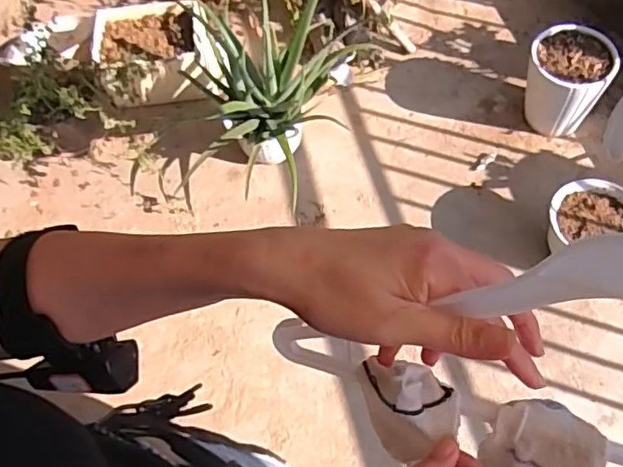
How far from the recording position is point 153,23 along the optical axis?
1987 mm

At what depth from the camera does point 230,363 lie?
153.4cm

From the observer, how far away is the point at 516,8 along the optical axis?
2.13 metres

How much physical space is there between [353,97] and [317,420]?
1.05m

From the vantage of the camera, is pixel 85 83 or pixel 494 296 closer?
pixel 494 296

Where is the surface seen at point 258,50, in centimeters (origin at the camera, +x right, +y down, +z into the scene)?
(-19.0, -66.7, 208.1)

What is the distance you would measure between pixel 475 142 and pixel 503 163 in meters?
0.12

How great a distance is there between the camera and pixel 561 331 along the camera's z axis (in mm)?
1489

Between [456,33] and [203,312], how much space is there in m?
1.31

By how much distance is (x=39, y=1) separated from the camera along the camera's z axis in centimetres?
242.4

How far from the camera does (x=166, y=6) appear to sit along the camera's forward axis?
1984 mm

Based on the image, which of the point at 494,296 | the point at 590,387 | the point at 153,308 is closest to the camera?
the point at 494,296

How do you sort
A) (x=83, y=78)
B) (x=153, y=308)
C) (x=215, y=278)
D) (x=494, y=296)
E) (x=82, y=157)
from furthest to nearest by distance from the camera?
(x=82, y=157)
(x=83, y=78)
(x=153, y=308)
(x=215, y=278)
(x=494, y=296)

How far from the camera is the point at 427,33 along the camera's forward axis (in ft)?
6.66

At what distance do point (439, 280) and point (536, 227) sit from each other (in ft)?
4.60

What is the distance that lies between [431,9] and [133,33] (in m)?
1.07

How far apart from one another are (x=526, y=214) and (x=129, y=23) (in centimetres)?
145.6

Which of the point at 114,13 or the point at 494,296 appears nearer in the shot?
the point at 494,296

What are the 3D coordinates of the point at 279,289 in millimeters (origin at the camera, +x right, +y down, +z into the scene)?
(-16, 29, 303)

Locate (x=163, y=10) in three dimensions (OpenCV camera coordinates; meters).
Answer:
(-0.505, -0.767, 1.987)

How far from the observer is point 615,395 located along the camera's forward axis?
4.498ft

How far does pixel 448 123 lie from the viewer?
1.84 metres

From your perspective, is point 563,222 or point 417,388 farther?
point 563,222
